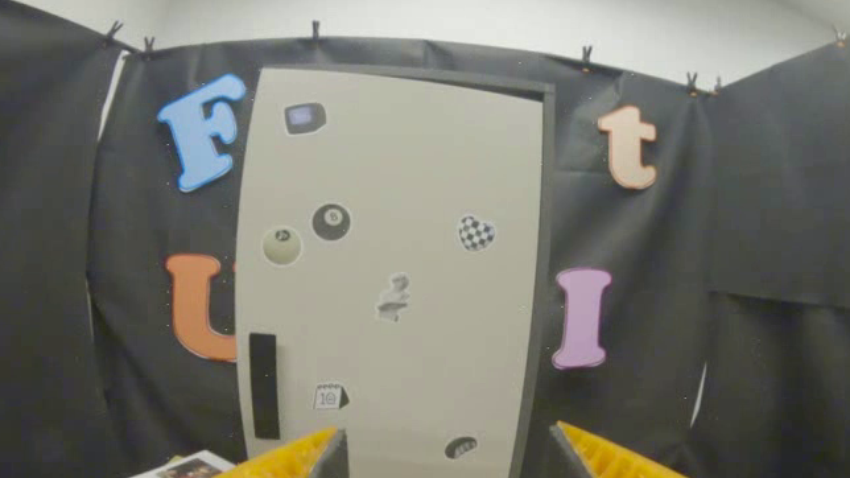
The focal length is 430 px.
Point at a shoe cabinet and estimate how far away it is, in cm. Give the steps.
Pixel: (522, 313)
Opposite edges: (235, 312), (534, 325)
Apparent size = √((534 - 235)² + (325 - 312)²) = 299 px
Actual size ≈ 37.4 cm
Distance = focal length · actual size / apparent size = 430 · 37.4 / 299 = 53.8 cm
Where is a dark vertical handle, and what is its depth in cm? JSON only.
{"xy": [263, 384], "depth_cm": 48.3}
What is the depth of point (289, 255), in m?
0.49
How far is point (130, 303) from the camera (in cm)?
95.5
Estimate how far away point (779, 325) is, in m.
0.85
